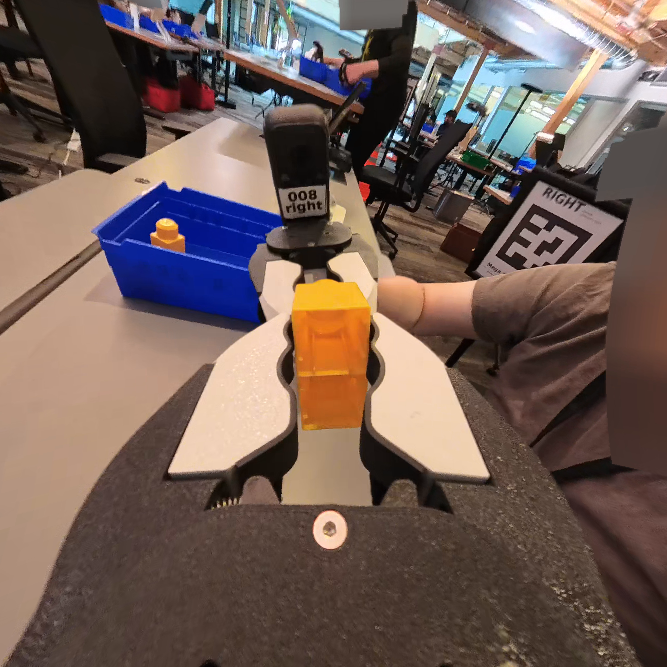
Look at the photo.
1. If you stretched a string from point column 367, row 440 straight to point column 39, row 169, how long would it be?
approx. 283cm
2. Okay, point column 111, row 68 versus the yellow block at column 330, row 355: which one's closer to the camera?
the yellow block at column 330, row 355
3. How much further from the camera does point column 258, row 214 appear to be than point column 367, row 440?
approx. 45cm
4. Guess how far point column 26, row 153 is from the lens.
approx. 192cm
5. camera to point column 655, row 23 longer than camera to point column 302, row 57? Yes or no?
yes
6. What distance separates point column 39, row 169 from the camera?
approx. 183cm
